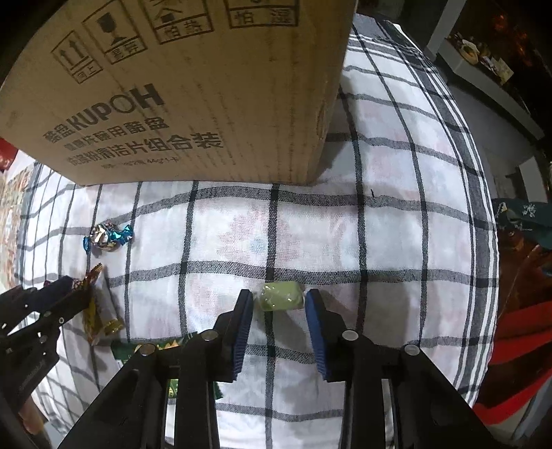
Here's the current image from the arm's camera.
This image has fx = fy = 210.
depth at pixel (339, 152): 14.5 cm
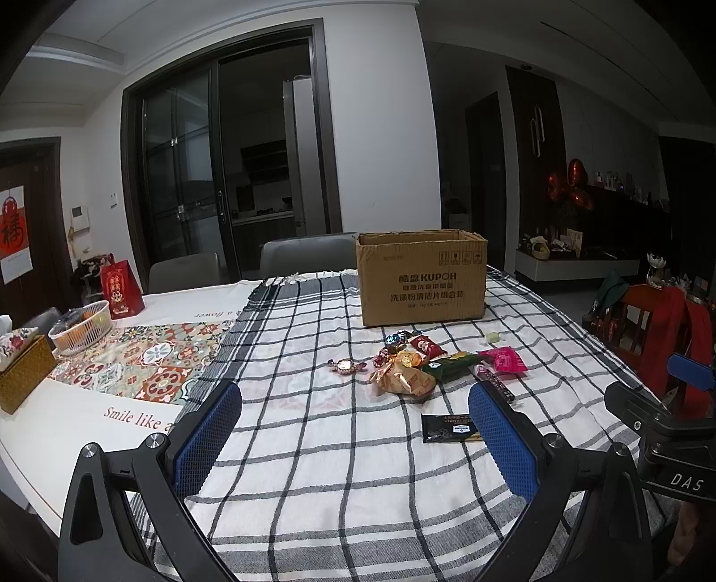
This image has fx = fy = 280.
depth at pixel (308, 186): 159.8 cm
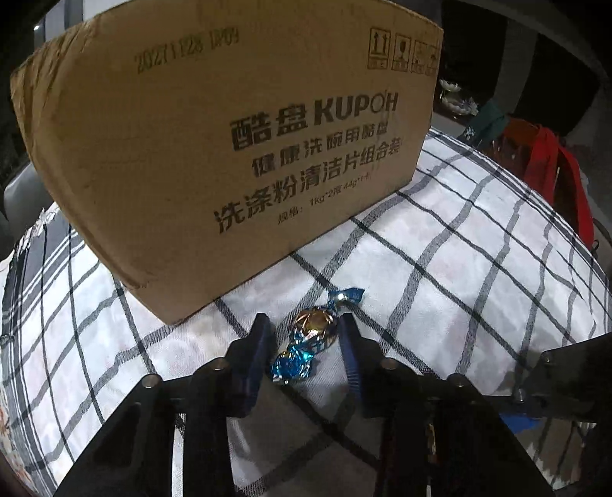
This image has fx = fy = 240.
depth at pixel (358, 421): 9.1 cm
